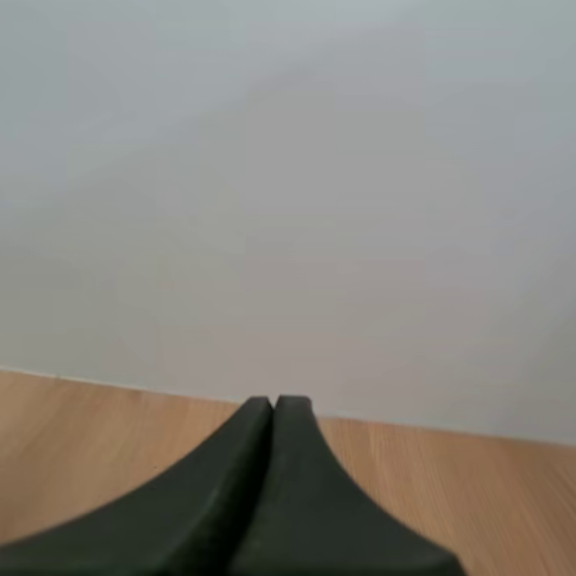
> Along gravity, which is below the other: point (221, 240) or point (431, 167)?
Point (221, 240).
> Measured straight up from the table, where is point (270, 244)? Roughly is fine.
15 cm.
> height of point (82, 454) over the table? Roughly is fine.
0 cm.
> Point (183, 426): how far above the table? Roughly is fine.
0 cm.
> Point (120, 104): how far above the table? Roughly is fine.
24 cm.
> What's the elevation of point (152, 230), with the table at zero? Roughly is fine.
15 cm.
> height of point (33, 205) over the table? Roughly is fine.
15 cm.
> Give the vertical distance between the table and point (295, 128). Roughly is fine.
25 cm.
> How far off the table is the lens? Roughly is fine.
27 cm.
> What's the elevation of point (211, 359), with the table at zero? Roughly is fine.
4 cm.
